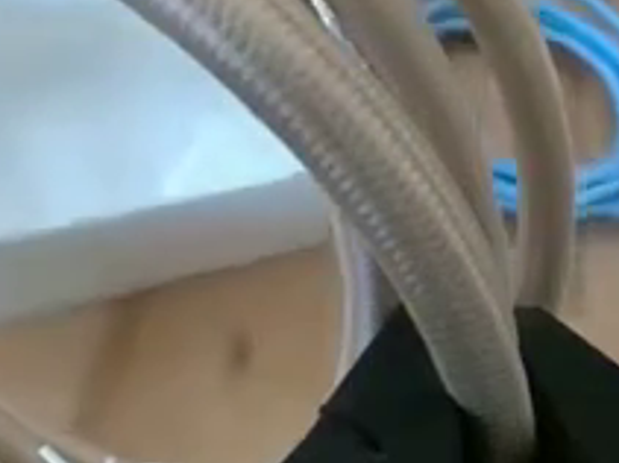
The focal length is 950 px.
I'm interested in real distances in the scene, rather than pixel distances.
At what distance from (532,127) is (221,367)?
25.1 cm

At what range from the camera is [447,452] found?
0.071 metres

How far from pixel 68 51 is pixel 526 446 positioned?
1.179ft

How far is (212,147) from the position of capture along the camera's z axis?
398mm

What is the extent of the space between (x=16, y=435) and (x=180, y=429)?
183 mm

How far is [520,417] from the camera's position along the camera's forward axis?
82 millimetres

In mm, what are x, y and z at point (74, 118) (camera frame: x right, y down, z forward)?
(-96, -47, 402)

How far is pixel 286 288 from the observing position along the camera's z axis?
0.366 metres

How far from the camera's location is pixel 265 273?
0.369m

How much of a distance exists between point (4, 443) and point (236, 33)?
100mm

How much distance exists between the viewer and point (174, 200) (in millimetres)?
323

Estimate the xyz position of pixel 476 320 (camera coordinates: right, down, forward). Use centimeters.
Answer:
(1.4, 0.7, 7.9)

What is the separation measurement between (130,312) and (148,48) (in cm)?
12.7

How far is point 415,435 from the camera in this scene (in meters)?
0.074

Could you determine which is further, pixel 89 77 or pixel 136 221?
pixel 89 77

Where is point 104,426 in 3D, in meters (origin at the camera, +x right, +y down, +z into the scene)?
(-0.067, 0.065, 0.329)

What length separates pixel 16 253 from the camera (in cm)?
31.6

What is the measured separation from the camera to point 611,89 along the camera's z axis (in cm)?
43.5

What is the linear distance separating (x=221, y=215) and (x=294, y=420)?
75 mm
